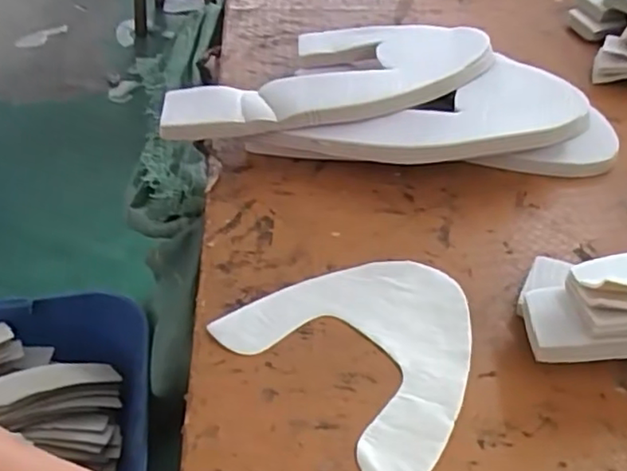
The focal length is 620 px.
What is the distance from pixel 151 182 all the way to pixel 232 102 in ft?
0.505

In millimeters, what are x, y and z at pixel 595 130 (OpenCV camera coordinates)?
(282, -105, 607)

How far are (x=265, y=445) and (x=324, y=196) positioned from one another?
0.824 feet

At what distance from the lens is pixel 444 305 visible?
48.6 cm

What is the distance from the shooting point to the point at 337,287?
503 millimetres

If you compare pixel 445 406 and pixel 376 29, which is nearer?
pixel 445 406

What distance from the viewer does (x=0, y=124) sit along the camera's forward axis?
1762mm

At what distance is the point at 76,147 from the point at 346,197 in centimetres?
136.1

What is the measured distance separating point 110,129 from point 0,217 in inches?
15.62

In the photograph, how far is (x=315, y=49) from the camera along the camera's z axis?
2.346ft

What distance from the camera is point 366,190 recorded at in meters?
0.591

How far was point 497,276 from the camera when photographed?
0.508 meters

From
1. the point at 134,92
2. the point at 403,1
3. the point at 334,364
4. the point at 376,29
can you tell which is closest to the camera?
the point at 334,364

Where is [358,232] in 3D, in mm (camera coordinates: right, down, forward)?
(40, -3, 549)

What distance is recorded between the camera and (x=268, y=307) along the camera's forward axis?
487 mm

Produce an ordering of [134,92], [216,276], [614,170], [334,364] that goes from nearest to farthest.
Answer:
[334,364], [216,276], [614,170], [134,92]

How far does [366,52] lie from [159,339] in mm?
666

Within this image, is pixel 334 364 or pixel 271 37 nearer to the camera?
pixel 334 364

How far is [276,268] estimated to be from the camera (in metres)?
0.521

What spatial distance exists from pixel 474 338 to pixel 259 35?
0.505m

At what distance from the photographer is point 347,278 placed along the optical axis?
1.672 feet

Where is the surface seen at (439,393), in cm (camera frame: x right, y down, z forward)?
(8.8, 11.1, 43.0)

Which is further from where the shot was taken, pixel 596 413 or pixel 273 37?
pixel 273 37
